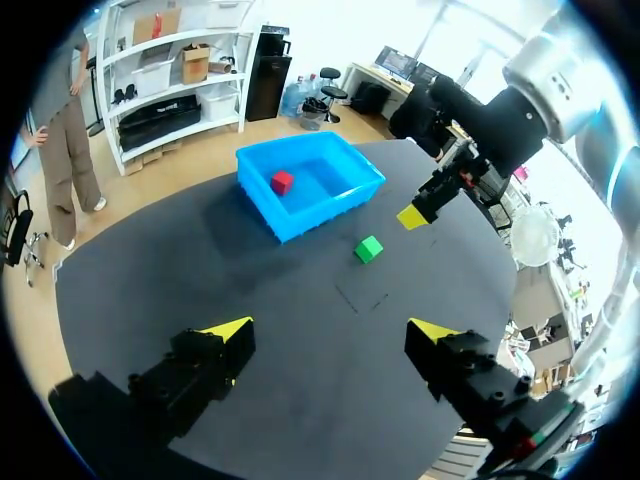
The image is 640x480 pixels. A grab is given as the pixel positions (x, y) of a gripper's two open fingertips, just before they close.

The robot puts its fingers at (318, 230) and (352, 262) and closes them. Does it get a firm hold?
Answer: No

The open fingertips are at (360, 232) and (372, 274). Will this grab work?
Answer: Yes

